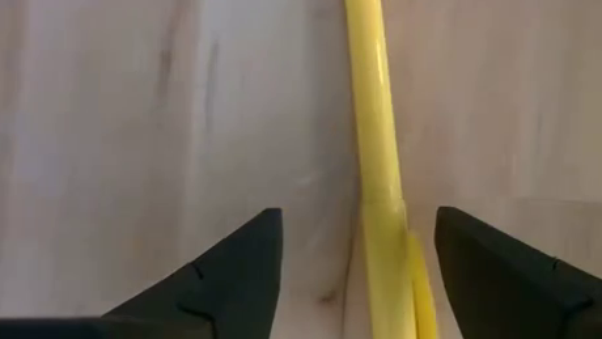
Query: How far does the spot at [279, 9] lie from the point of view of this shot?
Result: 118 mm
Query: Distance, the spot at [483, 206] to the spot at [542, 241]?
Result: 20 mm
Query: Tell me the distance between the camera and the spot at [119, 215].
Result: 117 mm
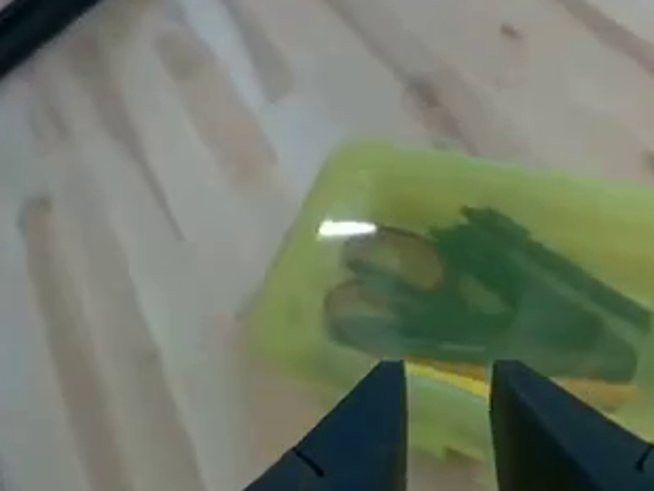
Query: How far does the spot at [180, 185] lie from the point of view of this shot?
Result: 522 mm
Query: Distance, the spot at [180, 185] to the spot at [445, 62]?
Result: 210 mm
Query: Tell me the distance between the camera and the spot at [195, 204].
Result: 504 mm
